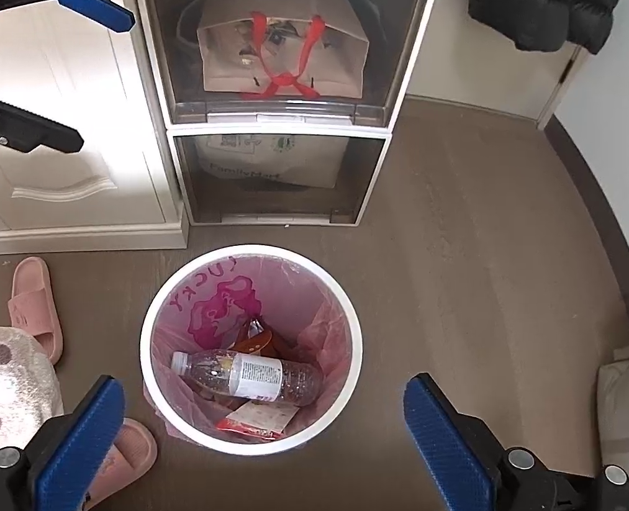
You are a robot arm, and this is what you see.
Depth to pixel (x=360, y=392), please. (Unit: centimetres)

around 68.6 cm

Compare the depth of the bin at (x=348, y=323) and pixel (x=462, y=105). Which is farther?

pixel (x=462, y=105)

In this image, which is closer: pixel (x=213, y=187) or pixel (x=118, y=318)?

pixel (x=118, y=318)

Out of pixel (x=321, y=176) and pixel (x=194, y=366), which one is the farther away?

pixel (x=321, y=176)

Estimate the distance from the camera to pixel (x=422, y=325). (Unit: centimetres)

around 77.4 cm

Pixel (x=462, y=105) and the bin at (x=348, y=323): distance? (Unit: centimetres)

around 106.9 cm

